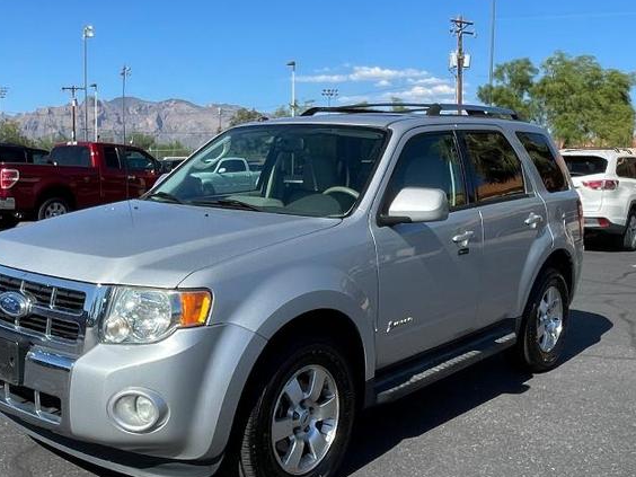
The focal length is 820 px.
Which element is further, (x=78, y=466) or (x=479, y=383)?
(x=479, y=383)

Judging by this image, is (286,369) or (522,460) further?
(522,460)

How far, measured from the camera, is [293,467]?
3.74m

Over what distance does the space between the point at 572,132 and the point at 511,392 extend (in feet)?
151

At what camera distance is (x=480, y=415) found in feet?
16.7

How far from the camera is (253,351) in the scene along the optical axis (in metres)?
3.37

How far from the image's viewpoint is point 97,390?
10.6 ft

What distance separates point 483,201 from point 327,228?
62.0 inches

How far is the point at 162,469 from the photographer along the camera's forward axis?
3.36m

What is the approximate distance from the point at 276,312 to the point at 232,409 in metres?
0.44

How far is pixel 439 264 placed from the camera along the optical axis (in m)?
4.60

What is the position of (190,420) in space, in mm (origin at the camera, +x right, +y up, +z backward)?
(-504, -713, -3236)

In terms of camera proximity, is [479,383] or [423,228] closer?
[423,228]

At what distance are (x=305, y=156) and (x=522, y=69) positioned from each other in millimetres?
47782

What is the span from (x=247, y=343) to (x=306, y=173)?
60.4 inches

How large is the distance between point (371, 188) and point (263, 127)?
46.3 inches

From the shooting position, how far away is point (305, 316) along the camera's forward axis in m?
3.69

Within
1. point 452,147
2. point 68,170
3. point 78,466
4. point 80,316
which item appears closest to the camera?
point 80,316

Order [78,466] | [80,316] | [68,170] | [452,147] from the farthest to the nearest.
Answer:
1. [68,170]
2. [452,147]
3. [78,466]
4. [80,316]

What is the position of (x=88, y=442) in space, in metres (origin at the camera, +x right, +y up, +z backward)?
(-0.94, -0.84, -3.37)

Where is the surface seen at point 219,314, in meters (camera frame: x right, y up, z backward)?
(-0.40, -0.30, -3.31)

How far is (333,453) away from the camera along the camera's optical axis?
154 inches

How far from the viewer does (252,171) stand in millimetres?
4913
